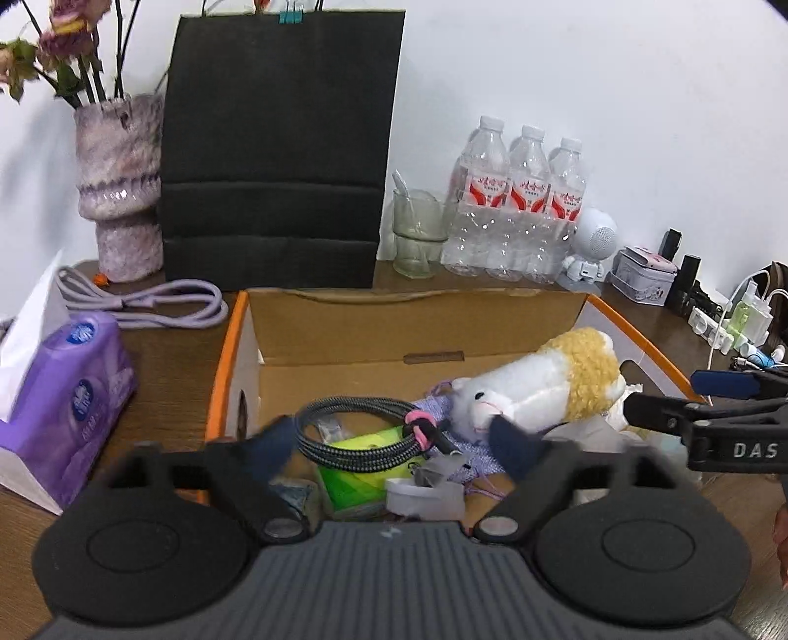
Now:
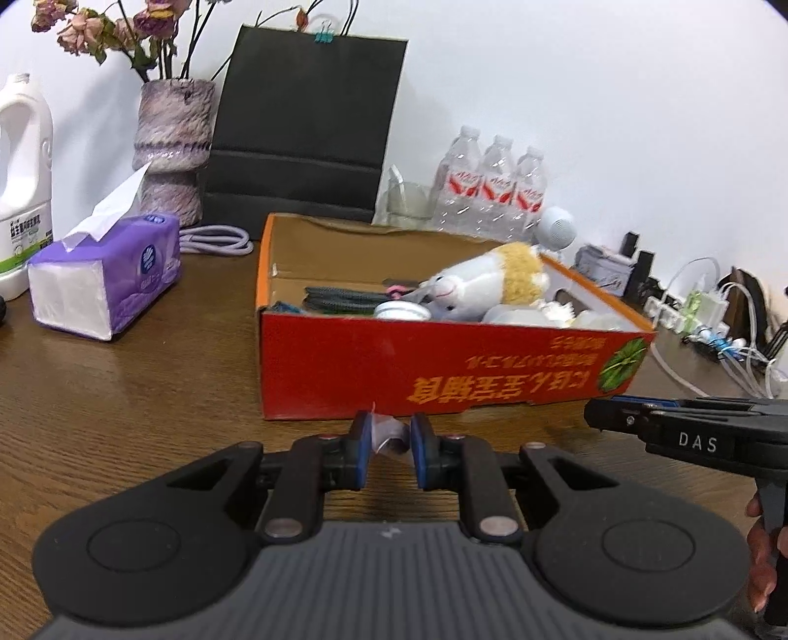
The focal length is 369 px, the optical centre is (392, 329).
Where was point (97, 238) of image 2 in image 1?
[6, 416]
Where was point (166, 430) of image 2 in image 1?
out of view
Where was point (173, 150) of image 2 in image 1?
[119, 189]
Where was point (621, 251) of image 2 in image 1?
[661, 252]
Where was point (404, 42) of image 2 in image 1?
[401, 13]
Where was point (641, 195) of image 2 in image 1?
[683, 187]
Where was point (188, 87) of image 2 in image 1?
[123, 109]
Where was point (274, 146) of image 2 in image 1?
[239, 171]
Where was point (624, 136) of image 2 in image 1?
[666, 120]
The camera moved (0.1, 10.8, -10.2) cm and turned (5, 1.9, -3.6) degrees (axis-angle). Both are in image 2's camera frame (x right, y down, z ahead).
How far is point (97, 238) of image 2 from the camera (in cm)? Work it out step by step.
Same point in image 1: (6, 416)
Lens distortion: too large to triangulate
Estimated depth ≈ 19.7 cm
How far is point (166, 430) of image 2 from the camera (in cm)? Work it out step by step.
Same point in image 1: out of view, so can't triangulate
Estimated depth ≈ 17.5 cm
